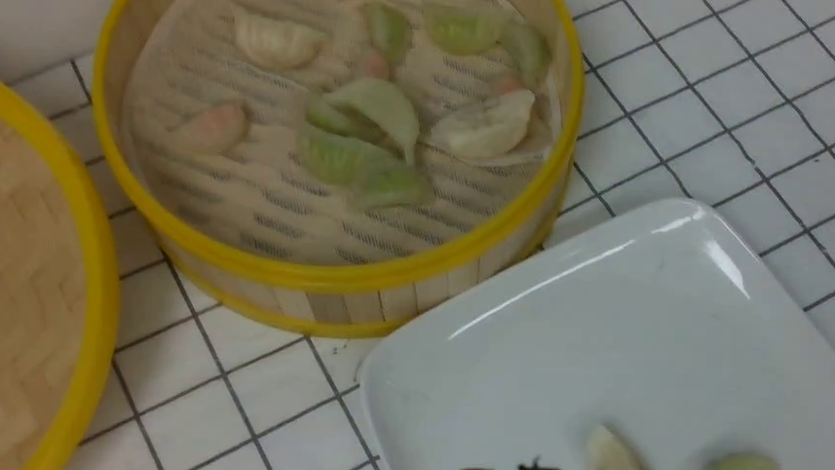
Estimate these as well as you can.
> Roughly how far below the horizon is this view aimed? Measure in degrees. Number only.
60
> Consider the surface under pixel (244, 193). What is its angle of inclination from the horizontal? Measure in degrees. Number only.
6
